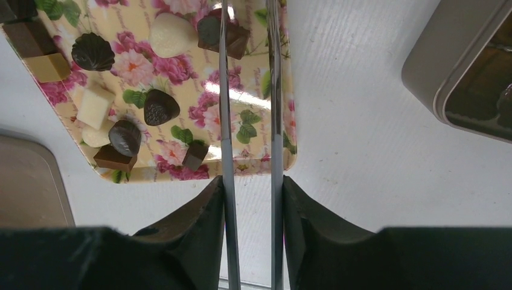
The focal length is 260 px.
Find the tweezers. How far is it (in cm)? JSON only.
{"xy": [233, 244], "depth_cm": 12.6}
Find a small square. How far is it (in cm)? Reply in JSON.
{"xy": [98, 98], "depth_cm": 21.7}
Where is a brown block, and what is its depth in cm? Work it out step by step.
Position in the image: (48, 66)
Edge pixels: (45, 55), (50, 81)
Span in pixels = √((50 − 45)² + (81 − 55)²) = 26 px
Physical span ≈ 2.1 cm
Distance from the camera = focal length × physical span ÷ span in pixels = 260 × 2.1 ÷ 26 = 21.0 cm
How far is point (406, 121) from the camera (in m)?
0.229
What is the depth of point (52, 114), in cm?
25.6
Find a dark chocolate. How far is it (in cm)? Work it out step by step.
Position in the image: (93, 54)
Edge pixels: (85, 69), (102, 38)
Span in pixels = √((102 − 85)² + (69 − 38)²) = 35 px
Physical span ≈ 2.8 cm
Distance from the camera = focal length × physical span ÷ span in pixels = 260 × 2.8 ÷ 35 = 20.8 cm
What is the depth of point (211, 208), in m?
0.095
